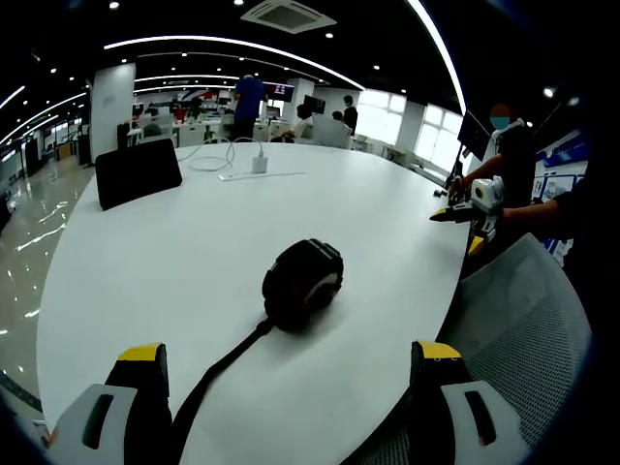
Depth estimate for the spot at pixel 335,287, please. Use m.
Depth: 0.23 metres.
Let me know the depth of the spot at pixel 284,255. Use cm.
I'd estimate 19 centimetres.
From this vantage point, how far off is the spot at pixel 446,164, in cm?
Roughly 393 centimetres from the viewpoint.
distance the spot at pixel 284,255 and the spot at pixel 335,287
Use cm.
Around 8 centimetres.
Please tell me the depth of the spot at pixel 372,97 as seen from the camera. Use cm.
Estimated at 484 centimetres.
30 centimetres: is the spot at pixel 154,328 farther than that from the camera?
No
